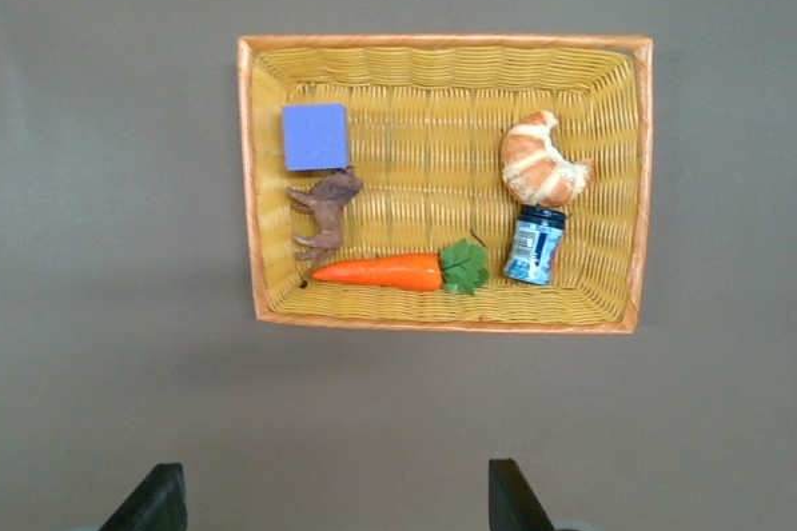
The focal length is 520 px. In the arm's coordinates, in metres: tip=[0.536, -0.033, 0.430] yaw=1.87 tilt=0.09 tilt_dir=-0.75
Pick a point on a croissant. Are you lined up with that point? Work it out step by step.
Croissant: at (540, 178)
Going straight down, the gripper lands at: (388, 277)
Gap right in the picture: about 0.152 m
Gap up in the picture: about 0.104 m
Picture right, in the arm's axes = (cos(yaw), sin(yaw)) = (cos(1.87), sin(1.87)) = (-0.295, 0.956)
Picture up, in the arm's axes = (-sin(yaw), cos(yaw)) = (-0.956, -0.295)
Move = gap right * picture right + gap up * picture up = 0.152 * (-0.295, 0.956) + 0.104 * (-0.956, -0.295) = (-0.144, 0.115) m
New position = tip + move = (0.536, -0.033) + (-0.144, 0.115) = (0.392, 0.082) m
Length of the move = sqrt((-0.144)^2 + 0.115^2) = 0.184 m
Lined up (within 0.02 m)? 0.184 >= 0.02, so no
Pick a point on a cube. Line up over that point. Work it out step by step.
Cube: at (314, 128)
Going straight down, the gripper lands at: (388, 277)
Gap right in the picture: about -0.069 m
Gap up in the picture: about 0.151 m
Picture right, in the arm's axes = (cos(yaw), sin(yaw)) = (cos(1.87), sin(1.87)) = (-0.295, 0.956)
Picture up, in the arm's axes = (-sin(yaw), cos(yaw)) = (-0.956, -0.295)
Move = gap right * picture right + gap up * picture up = -0.069 * (-0.295, 0.956) + 0.151 * (-0.956, -0.295) = (-0.124, -0.111) m
New position = tip + move = (0.536, -0.033) + (-0.124, -0.111) = (0.412, -0.144) m
Length of the move = sqrt((-0.124)^2 + (-0.111)^2) = 0.166 m
Lined up already (within 0.02 m)? 0.166 >= 0.02, so no
